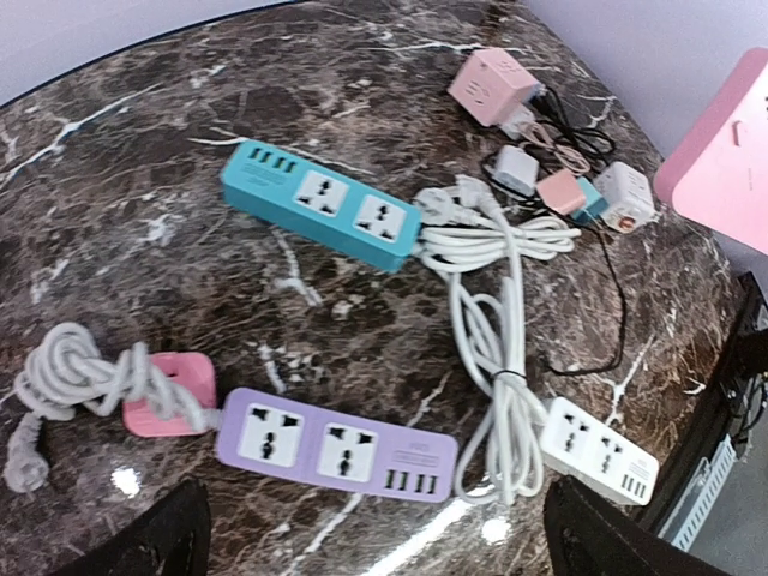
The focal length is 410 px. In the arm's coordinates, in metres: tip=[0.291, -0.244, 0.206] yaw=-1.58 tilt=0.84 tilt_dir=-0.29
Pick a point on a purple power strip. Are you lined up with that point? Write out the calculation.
Purple power strip: at (279, 437)
Where the gripper would land if it went straight down: (307, 471)
Offset right in the image ≈ -0.017 m
Offset up in the image ≈ 0.020 m
Image right, in the arm's axes = (cos(yaw), sin(yaw)) = (cos(-1.58), sin(-1.58)) = (-0.009, -1.000)
Image up, in the arm's axes = (-sin(yaw), cos(yaw)) = (1.000, -0.009)
Move = offset right × image right + offset up × image up = -0.017 × (-0.009, -1.000) + 0.020 × (1.000, -0.009) = (0.020, 0.017) m
Goal = tip + move = (0.291, -0.244) + (0.020, 0.017) = (0.311, -0.227) m
Length of the move = √(0.020² + 0.017²) = 0.026 m
Lined up (within 0.02 m)? 0.026 ≥ 0.02, so no
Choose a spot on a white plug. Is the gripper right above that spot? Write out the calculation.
White plug: at (582, 447)
Where the gripper would land if it went straight down: (307, 471)
Offset right in the image ≈ 0.224 m
Offset up in the image ≈ 0.002 m
Image right, in the arm's axes = (cos(yaw), sin(yaw)) = (cos(-1.58), sin(-1.58)) = (-0.009, -1.000)
Image up, in the arm's axes = (-sin(yaw), cos(yaw)) = (1.000, -0.009)
Move = offset right × image right + offset up × image up = 0.224 × (-0.009, -1.000) + 0.002 × (1.000, -0.009) = (0.000, -0.224) m
Goal = tip + move = (0.291, -0.244) + (0.000, -0.224) = (0.291, -0.468) m
Length of the move = √(0.000² + (-0.224)²) = 0.224 m
Lined up (within 0.02 m)? 0.224 ≥ 0.02, so no
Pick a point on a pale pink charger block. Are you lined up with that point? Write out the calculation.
Pale pink charger block: at (492, 84)
Where the gripper would land if it went straight down: (307, 471)
Offset right in the image ≈ 0.158 m
Offset up in the image ≈ 0.336 m
Image right, in the arm's axes = (cos(yaw), sin(yaw)) = (cos(-1.58), sin(-1.58)) = (-0.009, -1.000)
Image up, in the arm's axes = (-sin(yaw), cos(yaw)) = (1.000, -0.009)
Move = offset right × image right + offset up × image up = 0.158 × (-0.009, -1.000) + 0.336 × (1.000, -0.009) = (0.335, -0.161) m
Goal = tip + move = (0.291, -0.244) + (0.335, -0.161) = (0.626, -0.405) m
Length of the move = √(0.335² + (-0.161)²) = 0.372 m
Lined up (within 0.02 m)? 0.372 ≥ 0.02, so no
